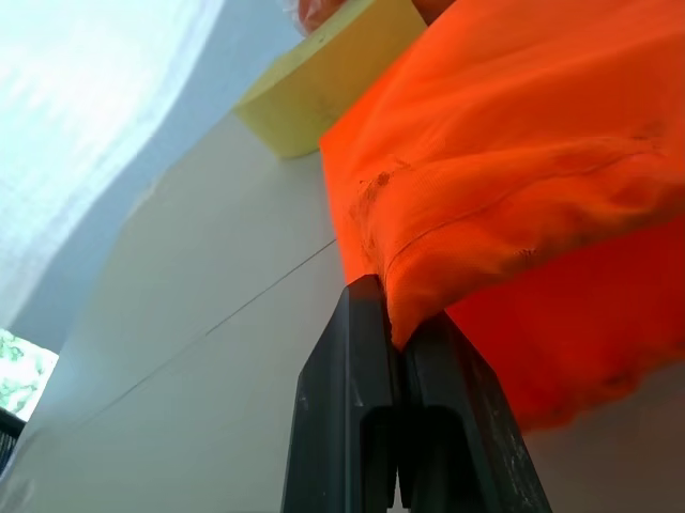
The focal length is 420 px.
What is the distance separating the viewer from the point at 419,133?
117 mm

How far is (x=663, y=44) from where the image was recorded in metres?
0.10

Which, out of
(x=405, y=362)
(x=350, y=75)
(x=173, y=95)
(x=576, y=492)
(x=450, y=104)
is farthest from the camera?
(x=173, y=95)

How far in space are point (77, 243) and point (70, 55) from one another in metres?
0.33

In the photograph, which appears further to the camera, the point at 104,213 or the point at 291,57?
the point at 104,213

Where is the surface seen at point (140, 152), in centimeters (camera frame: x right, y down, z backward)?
(-35.6, -18.8, -74.0)

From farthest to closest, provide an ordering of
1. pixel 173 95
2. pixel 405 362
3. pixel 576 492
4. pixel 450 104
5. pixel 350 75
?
1. pixel 173 95
2. pixel 350 75
3. pixel 450 104
4. pixel 576 492
5. pixel 405 362

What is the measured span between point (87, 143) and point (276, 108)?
1.955 ft

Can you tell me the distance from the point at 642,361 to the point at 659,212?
0.03 m

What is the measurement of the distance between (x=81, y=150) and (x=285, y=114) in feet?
1.98

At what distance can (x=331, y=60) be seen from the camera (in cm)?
23.9

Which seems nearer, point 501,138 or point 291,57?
point 501,138

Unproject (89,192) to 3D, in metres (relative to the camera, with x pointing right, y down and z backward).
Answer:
(-0.453, -0.117, -0.749)

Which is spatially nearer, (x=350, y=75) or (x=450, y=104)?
(x=450, y=104)

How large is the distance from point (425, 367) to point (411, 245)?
20mm

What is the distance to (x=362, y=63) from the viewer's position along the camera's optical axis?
243mm

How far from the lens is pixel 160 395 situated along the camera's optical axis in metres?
0.24

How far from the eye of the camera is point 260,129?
11.88 inches

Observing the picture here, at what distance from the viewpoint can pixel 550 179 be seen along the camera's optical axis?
2.75 inches

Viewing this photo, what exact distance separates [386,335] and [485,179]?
1.26 inches

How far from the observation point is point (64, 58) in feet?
2.11

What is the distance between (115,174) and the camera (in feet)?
2.45

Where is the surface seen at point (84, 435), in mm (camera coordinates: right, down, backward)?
(-170, 117, -275)
